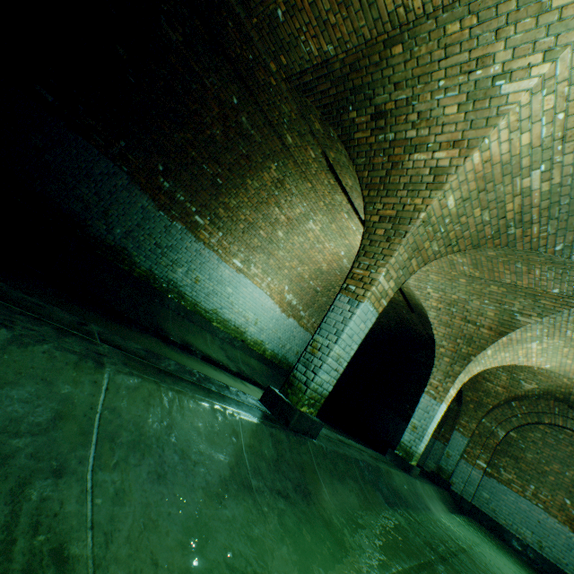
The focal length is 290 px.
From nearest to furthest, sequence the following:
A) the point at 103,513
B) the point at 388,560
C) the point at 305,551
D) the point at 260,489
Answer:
the point at 103,513 < the point at 305,551 < the point at 260,489 < the point at 388,560

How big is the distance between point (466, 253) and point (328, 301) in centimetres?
551

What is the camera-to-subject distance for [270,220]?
7.98 metres

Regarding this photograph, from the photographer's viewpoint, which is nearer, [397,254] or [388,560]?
[388,560]

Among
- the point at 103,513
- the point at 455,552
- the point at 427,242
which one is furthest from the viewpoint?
the point at 455,552

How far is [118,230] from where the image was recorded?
6164 mm

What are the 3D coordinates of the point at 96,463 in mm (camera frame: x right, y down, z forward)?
(-940, 869, 1415)

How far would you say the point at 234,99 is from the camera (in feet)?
18.6

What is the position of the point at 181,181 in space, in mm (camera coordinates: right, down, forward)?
(-2433, -2433, 6625)

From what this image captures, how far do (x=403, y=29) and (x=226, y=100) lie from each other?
3.63 meters

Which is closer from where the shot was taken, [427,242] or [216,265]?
[427,242]

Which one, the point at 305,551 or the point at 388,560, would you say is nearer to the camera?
the point at 305,551

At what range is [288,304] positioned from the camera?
32.2 feet

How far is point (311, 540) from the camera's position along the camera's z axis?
216 cm

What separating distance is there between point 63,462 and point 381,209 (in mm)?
4178

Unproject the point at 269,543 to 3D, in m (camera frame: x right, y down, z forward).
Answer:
(-0.11, 1.62, 1.82)

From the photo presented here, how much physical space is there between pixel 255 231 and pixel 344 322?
502 centimetres

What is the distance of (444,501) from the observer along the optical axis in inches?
306

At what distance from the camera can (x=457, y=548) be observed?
484cm

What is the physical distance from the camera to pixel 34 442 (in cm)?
127

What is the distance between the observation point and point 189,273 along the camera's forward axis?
24.3 ft

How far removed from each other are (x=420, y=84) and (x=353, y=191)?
8.98 ft

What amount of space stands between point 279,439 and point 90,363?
1980 millimetres
